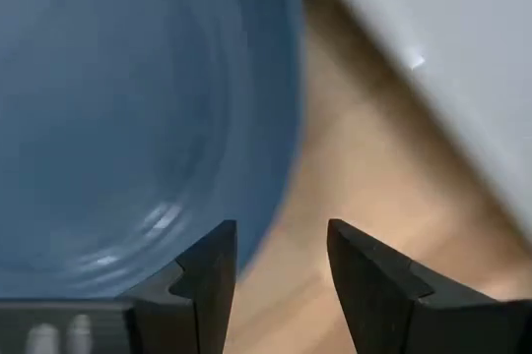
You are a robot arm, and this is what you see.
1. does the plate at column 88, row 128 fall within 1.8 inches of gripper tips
No
